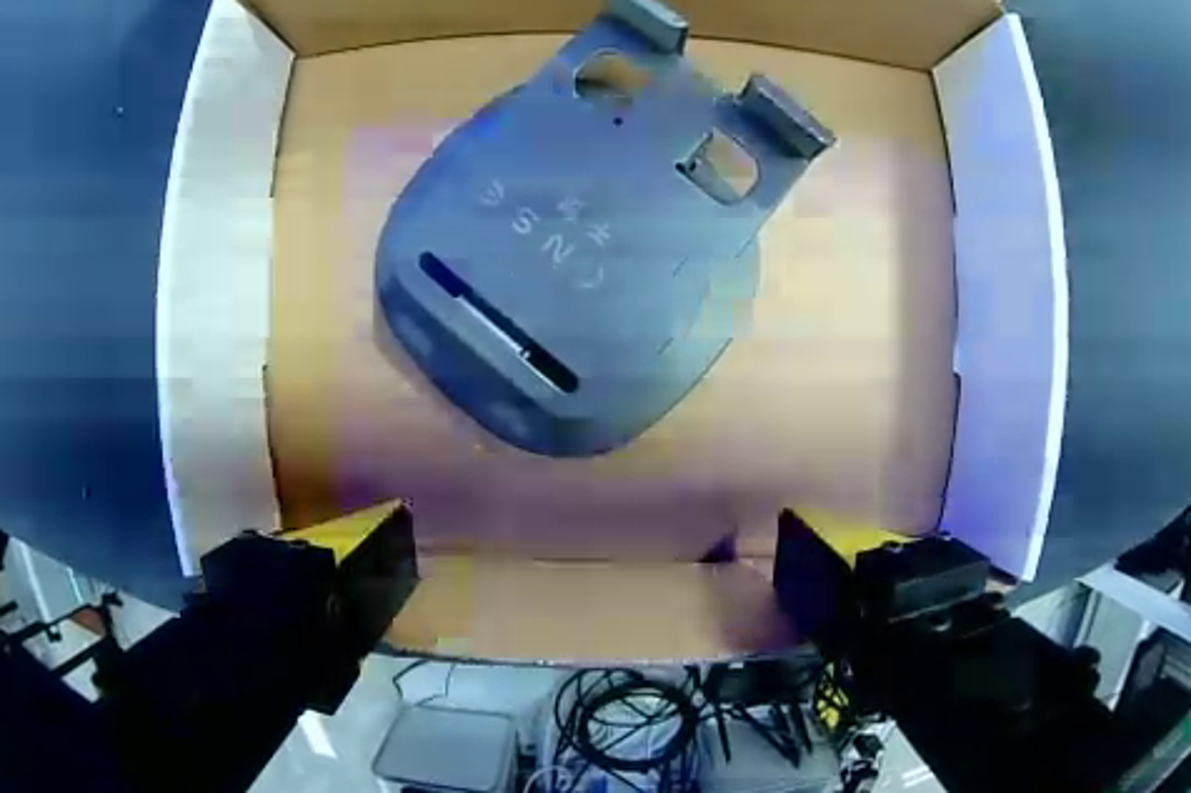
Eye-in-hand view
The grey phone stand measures 7 centimetres across.
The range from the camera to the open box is 11 centimetres.
